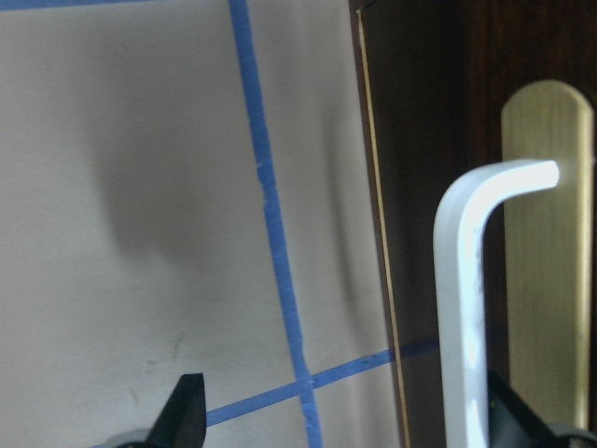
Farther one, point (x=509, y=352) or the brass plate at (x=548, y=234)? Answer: point (x=509, y=352)
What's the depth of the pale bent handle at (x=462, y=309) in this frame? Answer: roughly 128 mm
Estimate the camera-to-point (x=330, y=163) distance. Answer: roughly 263 mm
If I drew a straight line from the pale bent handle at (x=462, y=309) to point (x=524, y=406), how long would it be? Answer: roughly 30 mm
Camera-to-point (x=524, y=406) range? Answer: roughly 118 mm
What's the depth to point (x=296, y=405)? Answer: roughly 284 mm
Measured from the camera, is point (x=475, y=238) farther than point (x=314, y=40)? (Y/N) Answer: N
